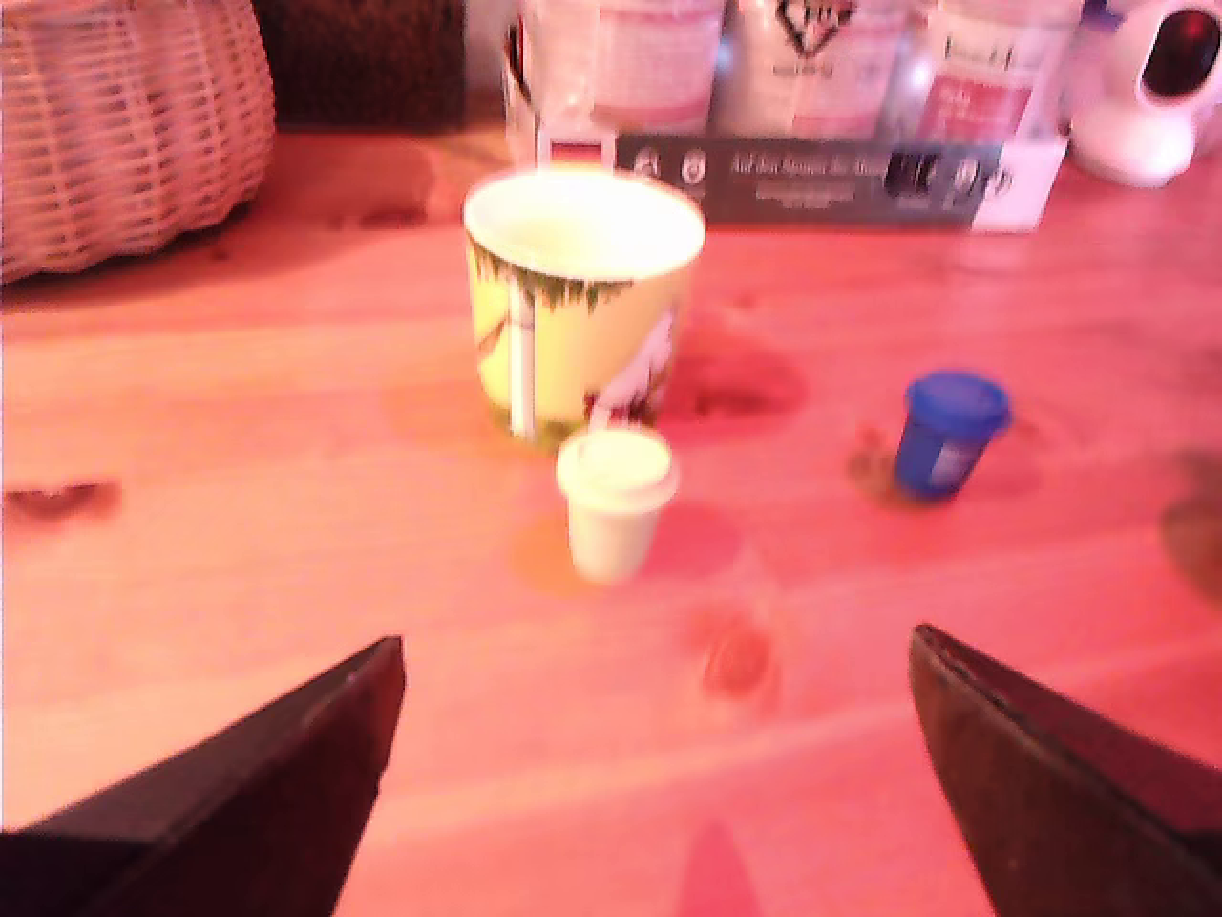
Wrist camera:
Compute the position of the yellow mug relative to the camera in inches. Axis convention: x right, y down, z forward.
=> (-0.4, -2.1, 10.6)
